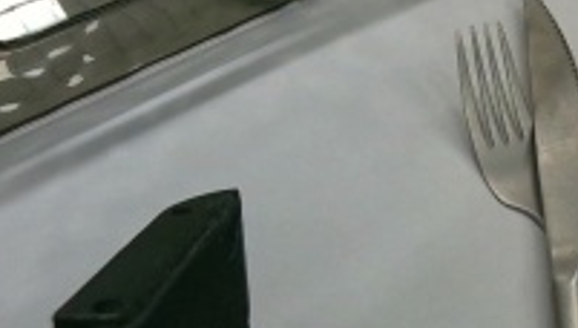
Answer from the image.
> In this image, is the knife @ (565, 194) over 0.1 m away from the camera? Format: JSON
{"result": true}
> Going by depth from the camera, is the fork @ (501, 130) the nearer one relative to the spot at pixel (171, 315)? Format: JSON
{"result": false}
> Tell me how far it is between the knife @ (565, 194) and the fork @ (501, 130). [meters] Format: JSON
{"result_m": 0.032}
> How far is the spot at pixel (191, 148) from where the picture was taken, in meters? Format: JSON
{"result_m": 0.208}
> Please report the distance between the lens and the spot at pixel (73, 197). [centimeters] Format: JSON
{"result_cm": 20.0}
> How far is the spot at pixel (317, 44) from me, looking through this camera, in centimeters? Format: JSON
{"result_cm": 23.2}
